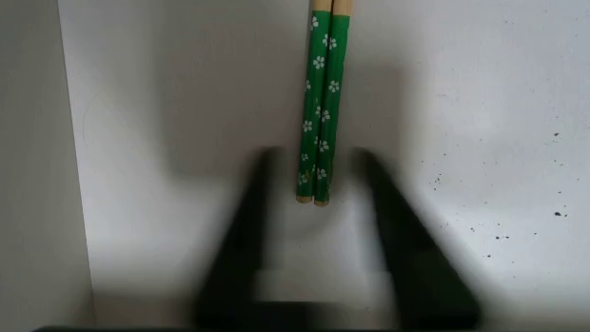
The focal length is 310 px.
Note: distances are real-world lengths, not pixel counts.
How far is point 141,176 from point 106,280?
60 millimetres

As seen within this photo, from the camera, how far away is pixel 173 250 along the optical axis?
0.489 feet

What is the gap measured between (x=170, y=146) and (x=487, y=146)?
13.7 centimetres

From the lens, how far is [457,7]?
116 mm

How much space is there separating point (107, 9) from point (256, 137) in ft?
0.241

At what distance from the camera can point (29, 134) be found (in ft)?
0.362

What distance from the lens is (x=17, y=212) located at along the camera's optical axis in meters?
0.110

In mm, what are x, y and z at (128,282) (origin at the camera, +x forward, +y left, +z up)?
(154, 83, -58)

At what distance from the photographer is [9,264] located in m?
0.109

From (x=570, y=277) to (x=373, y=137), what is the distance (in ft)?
0.416

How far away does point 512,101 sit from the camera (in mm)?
128

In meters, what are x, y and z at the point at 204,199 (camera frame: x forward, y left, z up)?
(0.141, 0.041, -0.015)

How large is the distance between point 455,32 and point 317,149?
0.070m

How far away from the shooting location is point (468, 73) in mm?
124

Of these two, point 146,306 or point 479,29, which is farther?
point 146,306

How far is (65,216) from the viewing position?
0.131m

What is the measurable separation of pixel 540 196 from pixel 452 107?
2.45 inches

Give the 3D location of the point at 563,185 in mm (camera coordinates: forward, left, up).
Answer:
(141, -123, -9)

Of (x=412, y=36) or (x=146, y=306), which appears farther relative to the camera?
(x=146, y=306)

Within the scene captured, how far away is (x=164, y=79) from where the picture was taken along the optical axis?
12.4cm
